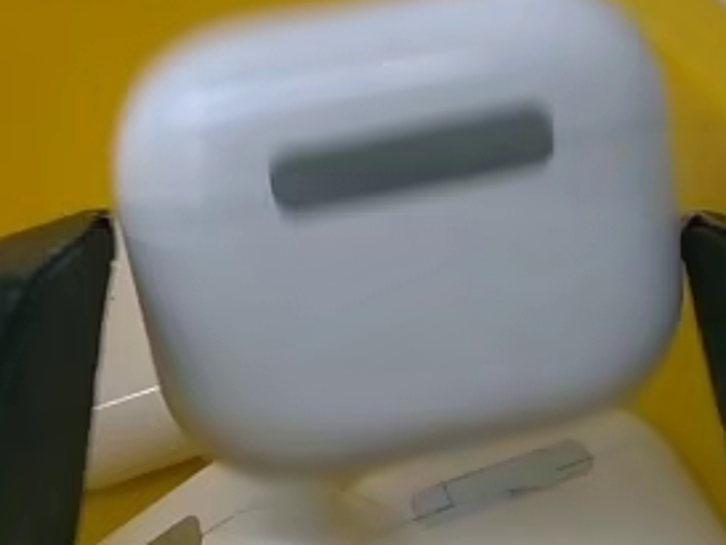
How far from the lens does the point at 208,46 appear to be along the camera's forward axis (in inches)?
3.68

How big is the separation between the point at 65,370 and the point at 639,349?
0.051m

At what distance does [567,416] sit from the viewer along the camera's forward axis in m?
0.099

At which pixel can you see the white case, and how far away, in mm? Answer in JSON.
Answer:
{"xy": [397, 221], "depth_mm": 90}

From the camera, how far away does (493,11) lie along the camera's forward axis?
9.4 centimetres

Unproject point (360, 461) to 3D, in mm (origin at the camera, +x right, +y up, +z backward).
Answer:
(0, -17, -98)

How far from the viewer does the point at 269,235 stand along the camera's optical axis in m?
0.090

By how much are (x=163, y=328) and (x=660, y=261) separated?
0.148ft

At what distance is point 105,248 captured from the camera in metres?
0.094

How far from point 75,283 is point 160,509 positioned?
0.229ft

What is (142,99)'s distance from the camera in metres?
0.091

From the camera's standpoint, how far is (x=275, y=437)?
9.4cm

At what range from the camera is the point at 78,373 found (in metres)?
0.083

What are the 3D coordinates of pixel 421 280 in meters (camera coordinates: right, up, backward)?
(0.005, -0.001, -0.091)
